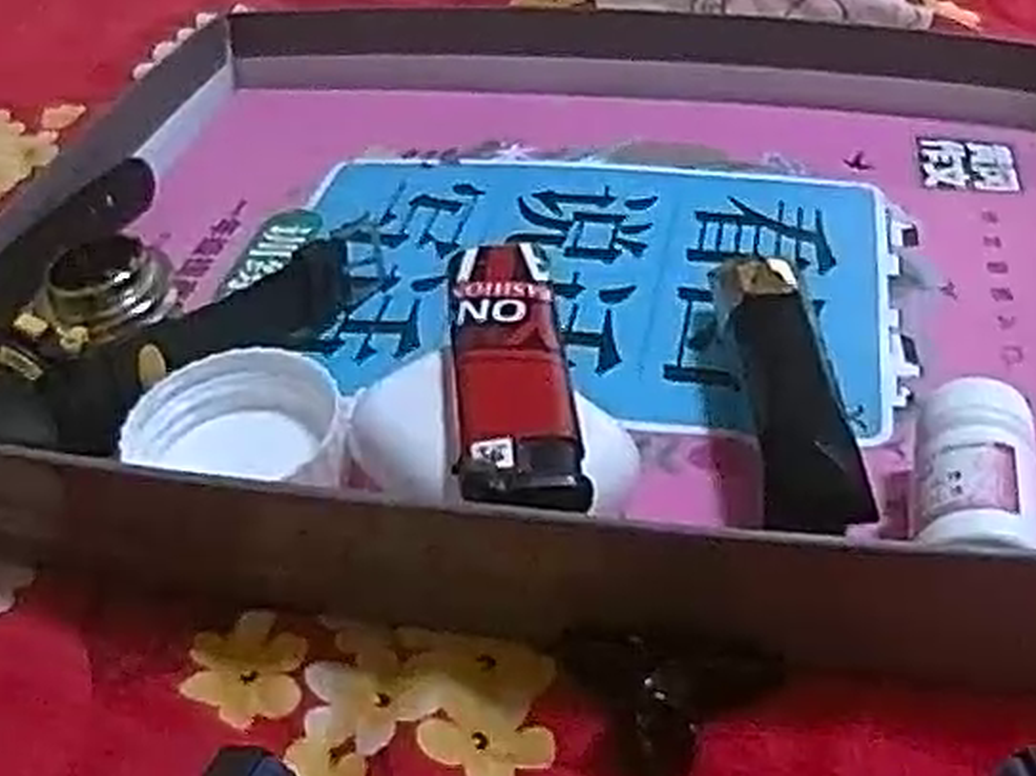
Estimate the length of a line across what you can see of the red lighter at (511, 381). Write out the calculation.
Physical span ≈ 2.3 cm
Edge pixels: (450, 394), (566, 371)
Apparent span = √((566 - 450)² + (394 - 371)²) = 118 px
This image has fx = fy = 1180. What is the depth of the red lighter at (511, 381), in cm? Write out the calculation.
Depth = focal length × physical span / apparent span = 1180 × 2.3 / 118 = 23.0 cm
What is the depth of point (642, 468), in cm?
25.5
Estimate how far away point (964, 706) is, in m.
0.22
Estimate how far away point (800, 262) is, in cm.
31.1
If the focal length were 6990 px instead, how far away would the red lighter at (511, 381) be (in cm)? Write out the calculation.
Depth = focal length × physical span / apparent span = 6990 × 2.3 / 118 = 136.2 cm
